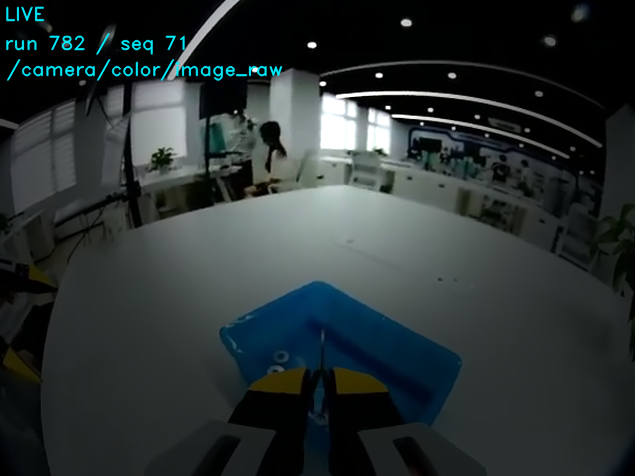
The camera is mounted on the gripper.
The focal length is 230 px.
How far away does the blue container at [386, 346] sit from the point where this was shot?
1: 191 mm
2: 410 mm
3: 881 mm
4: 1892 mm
1
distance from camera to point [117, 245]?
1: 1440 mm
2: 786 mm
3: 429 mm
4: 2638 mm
3
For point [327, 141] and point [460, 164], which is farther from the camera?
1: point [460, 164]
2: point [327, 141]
2
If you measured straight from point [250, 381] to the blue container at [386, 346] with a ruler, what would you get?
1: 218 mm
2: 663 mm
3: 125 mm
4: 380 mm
3
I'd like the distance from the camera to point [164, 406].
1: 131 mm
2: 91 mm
1
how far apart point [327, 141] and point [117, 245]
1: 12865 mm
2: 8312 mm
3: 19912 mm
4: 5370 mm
4
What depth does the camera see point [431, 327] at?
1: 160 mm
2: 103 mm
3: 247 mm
3
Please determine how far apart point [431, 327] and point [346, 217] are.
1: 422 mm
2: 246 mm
1
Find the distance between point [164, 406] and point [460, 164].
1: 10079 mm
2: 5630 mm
2
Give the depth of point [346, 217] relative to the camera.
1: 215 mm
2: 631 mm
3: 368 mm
2
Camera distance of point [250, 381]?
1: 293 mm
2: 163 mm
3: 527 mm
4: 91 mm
2
